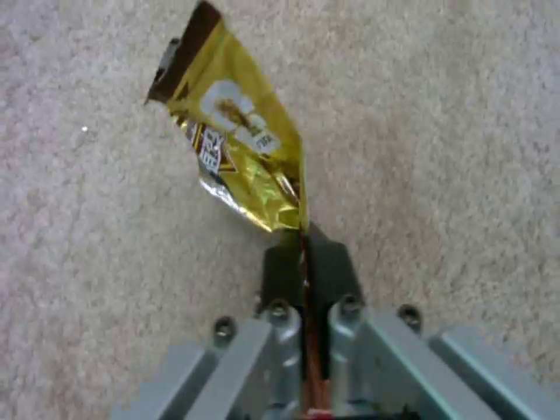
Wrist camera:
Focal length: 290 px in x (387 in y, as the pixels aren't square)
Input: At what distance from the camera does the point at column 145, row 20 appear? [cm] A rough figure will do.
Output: Roughly 17 cm.
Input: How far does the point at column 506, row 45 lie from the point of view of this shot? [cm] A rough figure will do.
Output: 16 cm from the camera.
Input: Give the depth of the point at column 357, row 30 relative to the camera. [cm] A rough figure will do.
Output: About 17 cm.
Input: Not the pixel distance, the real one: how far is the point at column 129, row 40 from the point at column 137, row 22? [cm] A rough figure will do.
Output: approx 1 cm
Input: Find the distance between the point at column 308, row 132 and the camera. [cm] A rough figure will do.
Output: Depth: 15 cm.
